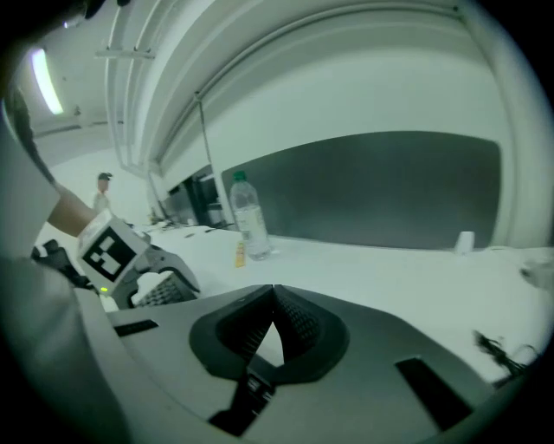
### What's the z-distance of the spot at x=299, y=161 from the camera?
28.6 centimetres

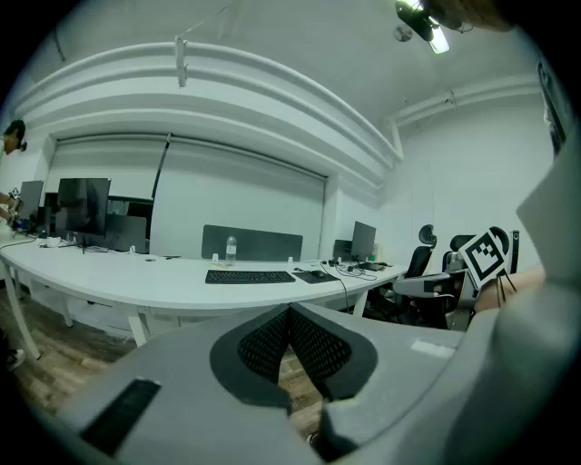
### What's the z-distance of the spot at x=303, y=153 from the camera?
130.0 centimetres

